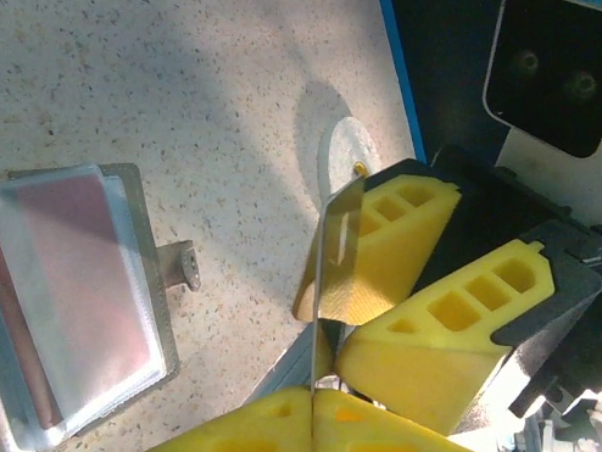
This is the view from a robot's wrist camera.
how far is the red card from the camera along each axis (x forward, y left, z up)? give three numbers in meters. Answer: (0.182, 0.089, -0.010)
